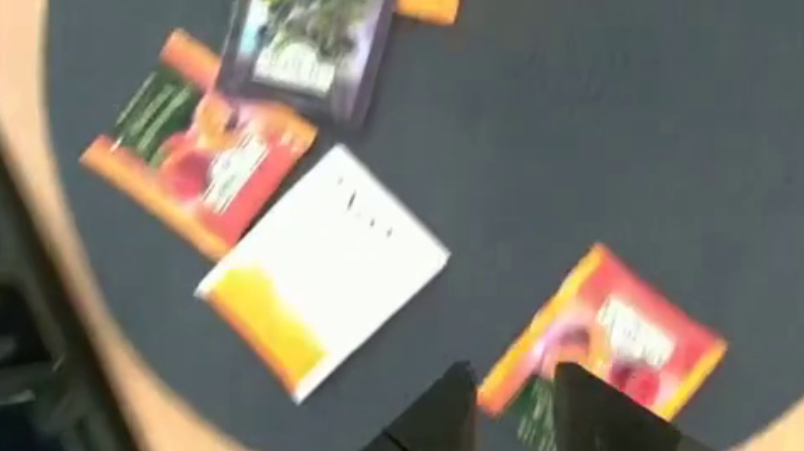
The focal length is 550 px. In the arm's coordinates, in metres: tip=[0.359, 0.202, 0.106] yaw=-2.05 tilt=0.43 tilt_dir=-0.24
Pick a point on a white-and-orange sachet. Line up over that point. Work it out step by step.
White-and-orange sachet: pixel (326, 268)
Where the gripper would land: (526, 366)
Gap right in the image ~ -0.080 m
Gap up in the image ~ 0.039 m
Image right, in the arm's axes = (cos(yaw), sin(yaw)) = (cos(-2.05), sin(-2.05)) = (-0.461, -0.887)
Image up, in the arm's axes = (-sin(yaw), cos(yaw)) = (0.887, -0.461)
Move = gap right * image right + gap up * image up = -0.080 * (-0.461, -0.887) + 0.039 * (0.887, -0.461) = (0.071, 0.053) m
Target = tip + move = (0.359, 0.202) + (0.071, 0.053) = (0.430, 0.255) m
Length of the move = sqrt(0.071**2 + 0.053**2) = 0.089 m
Lined up to begin with (within 0.02 m)? 0.089 >= 0.02, so no
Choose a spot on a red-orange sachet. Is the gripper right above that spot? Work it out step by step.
Red-orange sachet: pixel (623, 345)
Where the gripper would land: (526, 366)
Gap right in the image ~ 0.037 m
Gap up in the image ~ 0.008 m
Image right, in the arm's axes = (cos(yaw), sin(yaw)) = (cos(-2.05), sin(-2.05)) = (-0.461, -0.887)
Image up, in the arm's axes = (-sin(yaw), cos(yaw)) = (0.887, -0.461)
Move = gap right * image right + gap up * image up = 0.037 * (-0.461, -0.887) + 0.008 * (0.887, -0.461) = (-0.010, -0.037) m
Target = tip + move = (0.359, 0.202) + (-0.010, -0.037) = (0.349, 0.165) m
Length of the move = sqrt((-0.010)**2 + (-0.037)**2) = 0.038 m
Lined up (within 0.02 m)? 0.038 >= 0.02, so no
